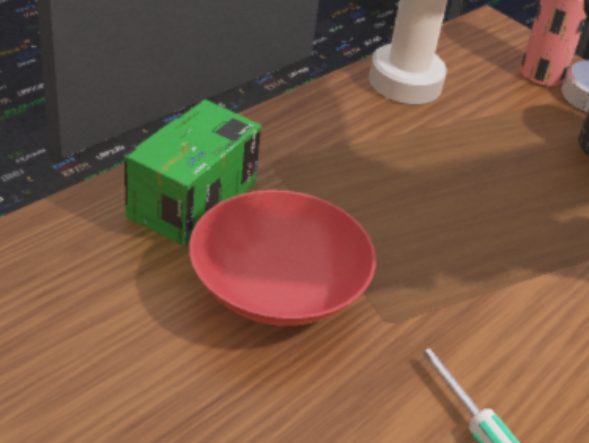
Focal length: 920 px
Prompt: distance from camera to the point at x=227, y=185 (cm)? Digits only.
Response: 90.8

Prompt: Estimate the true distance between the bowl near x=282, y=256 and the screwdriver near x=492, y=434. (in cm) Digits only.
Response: 27.0

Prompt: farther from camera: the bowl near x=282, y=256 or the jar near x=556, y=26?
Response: jar

